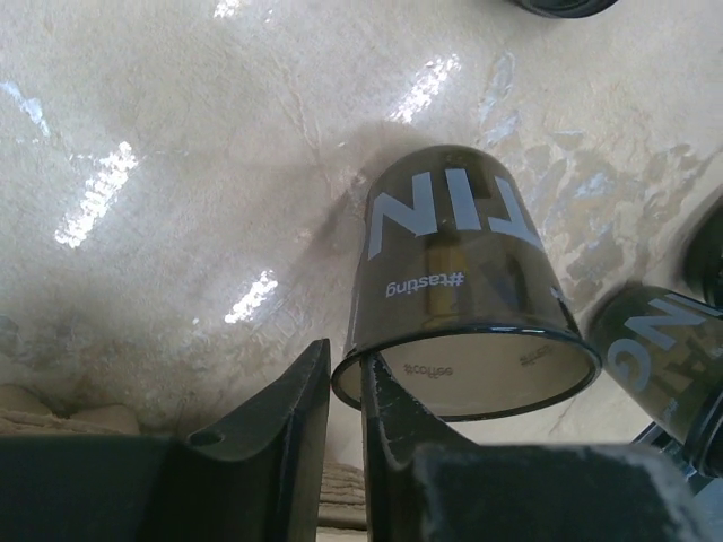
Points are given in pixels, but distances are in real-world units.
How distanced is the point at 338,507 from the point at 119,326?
0.13 m

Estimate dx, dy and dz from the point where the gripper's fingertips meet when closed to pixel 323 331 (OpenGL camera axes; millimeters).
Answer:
(-16, -6, -86)

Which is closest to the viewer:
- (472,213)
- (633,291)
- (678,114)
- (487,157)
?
(472,213)

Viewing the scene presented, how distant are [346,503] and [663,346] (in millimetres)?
190

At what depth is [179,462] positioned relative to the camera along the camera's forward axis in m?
0.03

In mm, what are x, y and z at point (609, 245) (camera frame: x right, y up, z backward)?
(150, 18, -272)

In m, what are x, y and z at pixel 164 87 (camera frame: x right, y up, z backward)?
(-0.076, 0.070, -0.163)

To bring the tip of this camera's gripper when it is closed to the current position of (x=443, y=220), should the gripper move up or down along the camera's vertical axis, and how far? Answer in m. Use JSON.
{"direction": "up", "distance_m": 0.042}

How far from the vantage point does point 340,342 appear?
24.1 centimetres

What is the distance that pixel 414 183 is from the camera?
0.17m

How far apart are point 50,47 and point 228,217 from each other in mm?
83

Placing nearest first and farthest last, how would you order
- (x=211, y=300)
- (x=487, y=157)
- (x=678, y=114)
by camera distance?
1. (x=487, y=157)
2. (x=211, y=300)
3. (x=678, y=114)

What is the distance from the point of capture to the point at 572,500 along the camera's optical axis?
3.1cm

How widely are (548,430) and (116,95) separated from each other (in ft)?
1.14

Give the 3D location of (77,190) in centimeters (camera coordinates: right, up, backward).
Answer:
(-11.3, 3.3, -16.9)

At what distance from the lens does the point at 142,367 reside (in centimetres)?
21.1

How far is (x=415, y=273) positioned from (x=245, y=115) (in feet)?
0.33

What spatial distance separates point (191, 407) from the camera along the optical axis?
0.23 meters

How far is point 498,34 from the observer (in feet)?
0.63

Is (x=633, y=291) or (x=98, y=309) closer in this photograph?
(x=98, y=309)

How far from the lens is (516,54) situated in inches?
7.86

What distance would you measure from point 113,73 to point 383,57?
0.338ft

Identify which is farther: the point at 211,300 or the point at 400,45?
the point at 211,300

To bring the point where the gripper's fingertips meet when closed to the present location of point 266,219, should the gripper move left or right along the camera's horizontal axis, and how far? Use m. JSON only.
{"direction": "left", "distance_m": 0.038}

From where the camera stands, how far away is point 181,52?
0.525 ft

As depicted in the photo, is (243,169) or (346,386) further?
(243,169)

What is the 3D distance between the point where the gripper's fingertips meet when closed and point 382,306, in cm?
2.5
